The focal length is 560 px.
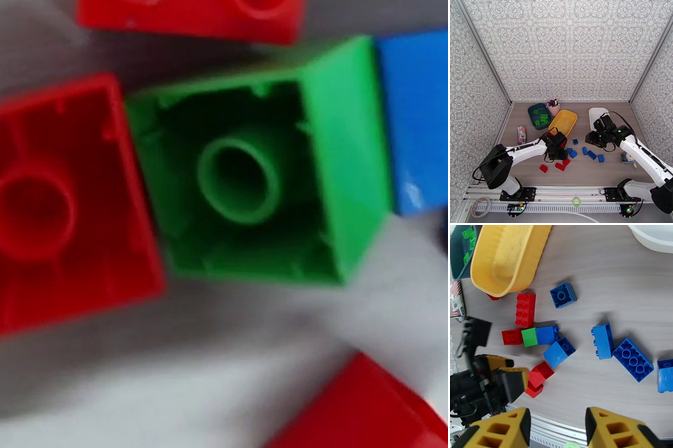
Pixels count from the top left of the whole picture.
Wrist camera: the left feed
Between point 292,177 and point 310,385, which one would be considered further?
point 310,385

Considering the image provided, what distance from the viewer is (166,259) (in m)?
0.102

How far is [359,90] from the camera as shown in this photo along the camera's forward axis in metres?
0.081

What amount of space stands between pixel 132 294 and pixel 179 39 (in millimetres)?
43

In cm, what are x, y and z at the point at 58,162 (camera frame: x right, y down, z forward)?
(-2.2, -0.9, 7.3)

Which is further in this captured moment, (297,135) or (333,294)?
(333,294)

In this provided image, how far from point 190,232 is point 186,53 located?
30 millimetres

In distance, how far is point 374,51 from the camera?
8.6 centimetres

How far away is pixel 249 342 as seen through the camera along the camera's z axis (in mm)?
113

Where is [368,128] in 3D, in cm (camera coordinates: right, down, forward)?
(2.3, -1.5, 8.4)

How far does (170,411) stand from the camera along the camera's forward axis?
11.4 cm

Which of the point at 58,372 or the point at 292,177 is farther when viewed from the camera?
the point at 58,372

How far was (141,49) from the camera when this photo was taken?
0.292 ft

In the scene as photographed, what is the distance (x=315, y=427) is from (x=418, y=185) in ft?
0.192

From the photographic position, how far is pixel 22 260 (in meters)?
0.077

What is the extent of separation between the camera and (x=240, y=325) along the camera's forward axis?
0.112 m

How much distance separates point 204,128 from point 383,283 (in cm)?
5.7

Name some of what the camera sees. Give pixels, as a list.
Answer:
- upside-down green brick (256,164)
